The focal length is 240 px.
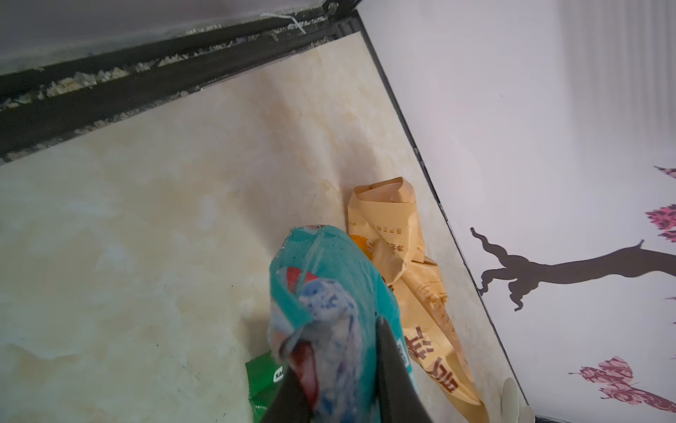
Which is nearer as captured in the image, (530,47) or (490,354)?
(530,47)

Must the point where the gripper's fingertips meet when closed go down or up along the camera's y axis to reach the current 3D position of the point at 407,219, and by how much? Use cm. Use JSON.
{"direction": "up", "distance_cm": 3.7}

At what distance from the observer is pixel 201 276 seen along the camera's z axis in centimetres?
17.7

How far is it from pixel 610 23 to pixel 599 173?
0.19 meters

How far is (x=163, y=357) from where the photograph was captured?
6.16 inches

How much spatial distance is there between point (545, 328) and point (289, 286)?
74.9 centimetres

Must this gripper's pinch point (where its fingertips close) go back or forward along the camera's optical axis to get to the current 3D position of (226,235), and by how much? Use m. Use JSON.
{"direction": "forward", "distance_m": 0.099}

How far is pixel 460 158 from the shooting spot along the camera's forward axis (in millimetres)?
433

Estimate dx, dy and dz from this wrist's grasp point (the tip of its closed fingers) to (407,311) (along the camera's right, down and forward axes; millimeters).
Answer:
(63, 47, 130)

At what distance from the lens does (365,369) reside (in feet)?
0.21

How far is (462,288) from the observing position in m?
0.48

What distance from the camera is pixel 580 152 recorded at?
342 mm

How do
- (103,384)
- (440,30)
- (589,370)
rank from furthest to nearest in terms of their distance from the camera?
(589,370) > (440,30) > (103,384)

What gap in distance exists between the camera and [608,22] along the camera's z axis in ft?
0.87

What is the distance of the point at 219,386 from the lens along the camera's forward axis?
0.575 ft

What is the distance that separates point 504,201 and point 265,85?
443 mm

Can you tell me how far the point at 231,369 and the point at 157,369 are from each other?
0.161 ft

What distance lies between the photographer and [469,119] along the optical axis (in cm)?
39.1

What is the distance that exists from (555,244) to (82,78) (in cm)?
66.3

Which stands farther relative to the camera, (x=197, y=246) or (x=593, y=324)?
(x=593, y=324)

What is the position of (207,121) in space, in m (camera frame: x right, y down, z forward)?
(-0.111, -0.062, 0.196)

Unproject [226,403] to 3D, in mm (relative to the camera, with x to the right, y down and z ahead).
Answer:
(-86, 142, 177)

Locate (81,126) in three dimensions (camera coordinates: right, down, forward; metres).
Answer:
(-0.165, -0.044, 0.149)

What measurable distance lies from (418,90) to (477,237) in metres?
0.32

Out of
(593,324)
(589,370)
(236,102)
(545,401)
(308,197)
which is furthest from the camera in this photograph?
(545,401)

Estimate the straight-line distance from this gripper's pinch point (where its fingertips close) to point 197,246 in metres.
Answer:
0.14
